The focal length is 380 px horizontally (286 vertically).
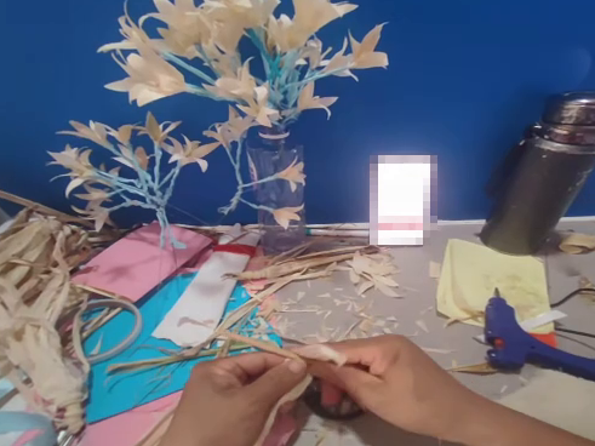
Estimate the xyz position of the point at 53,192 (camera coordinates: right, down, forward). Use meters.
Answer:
(-0.294, -0.050, 0.492)

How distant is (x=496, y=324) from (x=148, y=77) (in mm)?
431

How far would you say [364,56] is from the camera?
32.6 cm

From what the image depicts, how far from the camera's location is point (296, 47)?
300 mm

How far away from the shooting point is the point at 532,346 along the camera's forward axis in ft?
1.164

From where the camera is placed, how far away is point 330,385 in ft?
0.978

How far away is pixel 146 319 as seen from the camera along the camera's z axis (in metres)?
0.424

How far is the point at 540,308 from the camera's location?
41.4cm

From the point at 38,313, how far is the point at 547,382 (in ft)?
1.524

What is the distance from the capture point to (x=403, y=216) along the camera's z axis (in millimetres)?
516

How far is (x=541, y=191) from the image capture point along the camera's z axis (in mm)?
433

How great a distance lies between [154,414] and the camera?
33.3 cm

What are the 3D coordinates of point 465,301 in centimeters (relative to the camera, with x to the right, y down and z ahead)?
(19.6, 12.2, 43.0)

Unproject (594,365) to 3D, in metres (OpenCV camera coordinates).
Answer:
(0.276, 0.176, 0.332)

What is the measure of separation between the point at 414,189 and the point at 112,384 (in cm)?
44.6

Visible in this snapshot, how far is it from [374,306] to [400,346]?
16.4 centimetres

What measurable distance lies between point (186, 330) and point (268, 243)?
18.9cm

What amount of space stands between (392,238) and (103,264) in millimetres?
364
